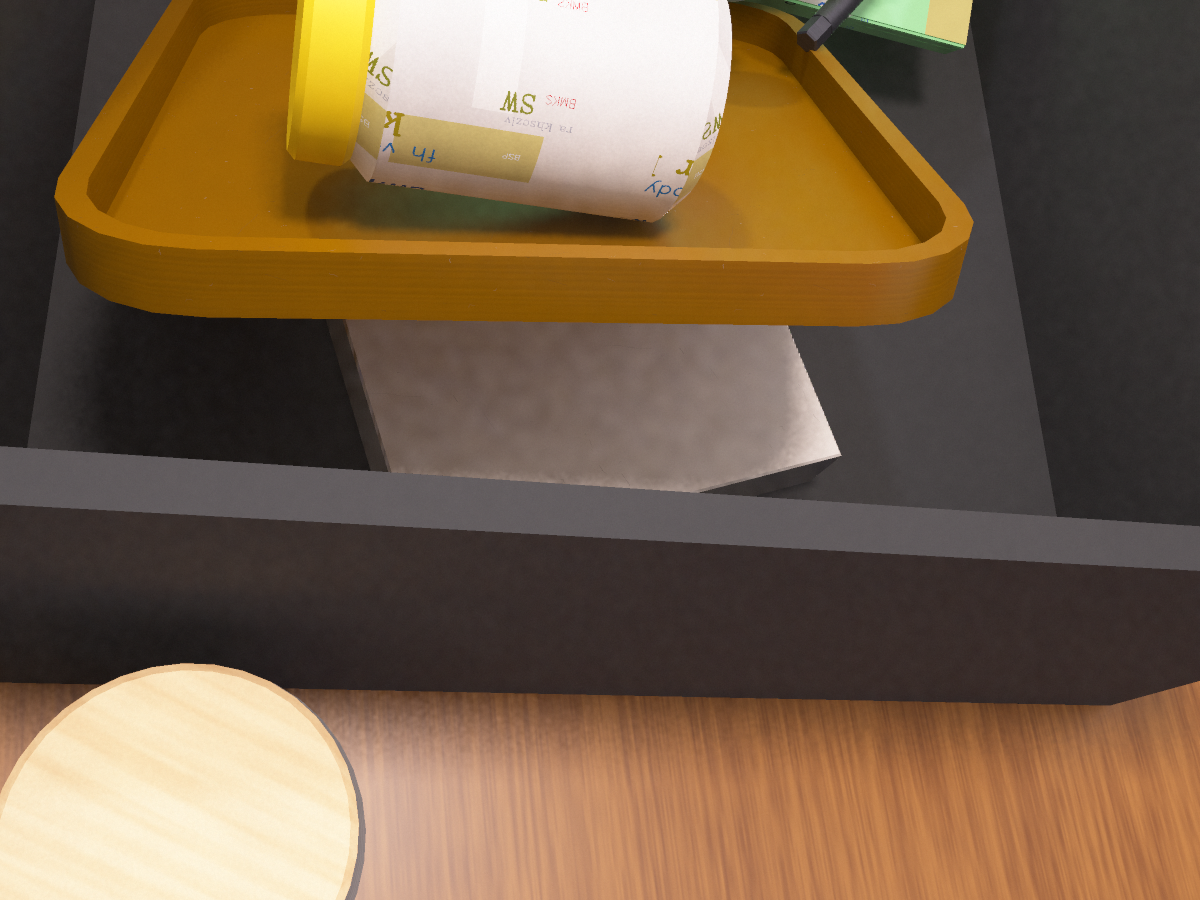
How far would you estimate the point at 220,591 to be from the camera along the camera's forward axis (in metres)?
0.280

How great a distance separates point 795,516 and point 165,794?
0.148m

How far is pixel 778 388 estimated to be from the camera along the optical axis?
44.1 centimetres

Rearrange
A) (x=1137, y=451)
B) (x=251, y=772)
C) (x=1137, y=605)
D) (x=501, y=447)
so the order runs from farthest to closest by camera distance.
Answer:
(x=1137, y=451), (x=501, y=447), (x=1137, y=605), (x=251, y=772)

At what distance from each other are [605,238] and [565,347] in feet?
0.340

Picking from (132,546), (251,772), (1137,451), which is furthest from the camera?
(1137,451)

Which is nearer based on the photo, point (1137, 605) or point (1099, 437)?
point (1137, 605)

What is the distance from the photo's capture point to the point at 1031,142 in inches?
20.61

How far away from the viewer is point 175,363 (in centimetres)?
41.4

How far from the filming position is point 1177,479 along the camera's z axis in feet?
1.395

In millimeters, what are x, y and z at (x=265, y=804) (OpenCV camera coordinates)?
(-73, 78, 269)

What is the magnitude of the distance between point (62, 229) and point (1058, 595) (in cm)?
25.6

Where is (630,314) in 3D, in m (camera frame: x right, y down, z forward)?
(0.007, -0.032, 0.290)

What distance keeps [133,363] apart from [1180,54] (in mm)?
381

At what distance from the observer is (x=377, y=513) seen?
0.240 m

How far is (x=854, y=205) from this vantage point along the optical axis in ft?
1.164

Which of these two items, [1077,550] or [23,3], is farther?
[23,3]

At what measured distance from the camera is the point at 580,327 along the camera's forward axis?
16.85 inches

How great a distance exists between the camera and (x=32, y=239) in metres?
0.375

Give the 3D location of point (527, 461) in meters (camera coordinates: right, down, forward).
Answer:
(-0.024, 0.004, 0.404)

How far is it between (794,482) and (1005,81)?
0.226 m

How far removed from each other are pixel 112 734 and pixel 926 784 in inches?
11.24

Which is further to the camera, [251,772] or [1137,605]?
[1137,605]
